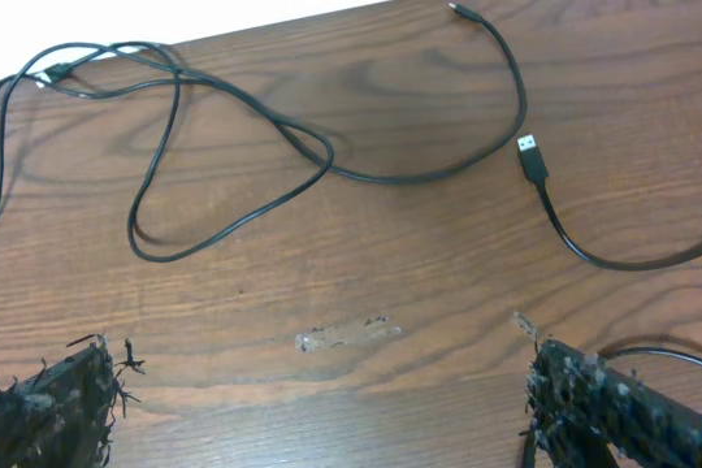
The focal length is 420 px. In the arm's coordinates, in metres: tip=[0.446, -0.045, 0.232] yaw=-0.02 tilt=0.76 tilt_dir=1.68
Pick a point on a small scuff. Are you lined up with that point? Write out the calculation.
Small scuff: at (358, 332)
Spot straight below the gripper: (349, 377)
Gap right in the picture ≈ 0.007 m
Gap up in the picture ≈ 0.034 m
Picture right, in the arm's axes = (cos(yaw), sin(yaw)) = (cos(-0.02), sin(-0.02)) = (1.000, -0.020)
Picture up, in the arm's axes = (-sin(yaw), cos(yaw)) = (0.020, 1.000)
Move = gap right * picture right + gap up * picture up = 0.007 * (1.000, -0.020) + 0.034 * (0.020, 1.000) = (0.008, 0.034) m
Goal = tip + move = (0.446, -0.045) + (0.008, 0.034) = (0.454, -0.011) m
Length of the move = sqrt(0.008^2 + 0.034^2) = 0.035 m
Lined up (within 0.02 m)? 0.035 >= 0.02, so no
